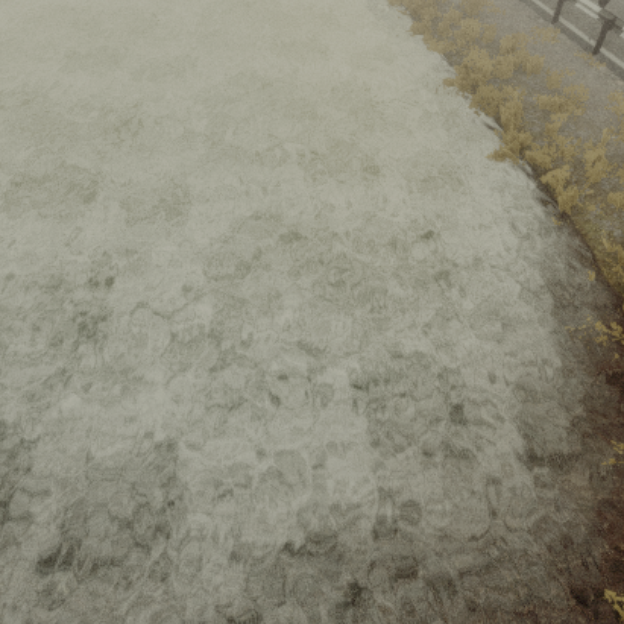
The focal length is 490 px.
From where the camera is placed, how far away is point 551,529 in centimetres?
511

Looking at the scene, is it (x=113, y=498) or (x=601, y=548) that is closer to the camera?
(x=601, y=548)

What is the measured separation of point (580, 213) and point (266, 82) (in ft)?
26.2

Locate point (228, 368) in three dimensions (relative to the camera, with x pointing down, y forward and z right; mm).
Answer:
(703, 6662, -1061)

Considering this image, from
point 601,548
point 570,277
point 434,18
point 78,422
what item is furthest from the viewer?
point 434,18

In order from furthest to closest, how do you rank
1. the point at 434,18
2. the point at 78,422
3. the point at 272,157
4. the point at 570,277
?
the point at 434,18 > the point at 272,157 > the point at 570,277 > the point at 78,422

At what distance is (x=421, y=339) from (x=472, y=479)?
6.45 ft

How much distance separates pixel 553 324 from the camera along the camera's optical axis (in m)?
6.69

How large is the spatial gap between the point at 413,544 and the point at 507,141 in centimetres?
749

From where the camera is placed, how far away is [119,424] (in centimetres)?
623

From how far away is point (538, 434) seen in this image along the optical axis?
574 centimetres

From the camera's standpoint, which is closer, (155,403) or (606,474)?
(606,474)

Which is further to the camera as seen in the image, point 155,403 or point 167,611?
point 155,403

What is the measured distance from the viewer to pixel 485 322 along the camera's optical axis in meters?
6.83

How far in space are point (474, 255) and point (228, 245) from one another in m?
4.06

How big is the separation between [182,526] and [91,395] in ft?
6.90

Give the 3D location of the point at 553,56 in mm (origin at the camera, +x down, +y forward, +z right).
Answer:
(-6456, 11171, 6104)

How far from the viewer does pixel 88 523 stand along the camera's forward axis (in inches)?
218

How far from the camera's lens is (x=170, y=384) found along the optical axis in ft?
21.4

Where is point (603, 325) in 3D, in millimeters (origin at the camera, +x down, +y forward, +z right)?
(177, 6431, 4084)

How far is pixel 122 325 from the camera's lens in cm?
718

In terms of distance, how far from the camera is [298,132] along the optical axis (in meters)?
10.3

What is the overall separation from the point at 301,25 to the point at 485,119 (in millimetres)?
7145
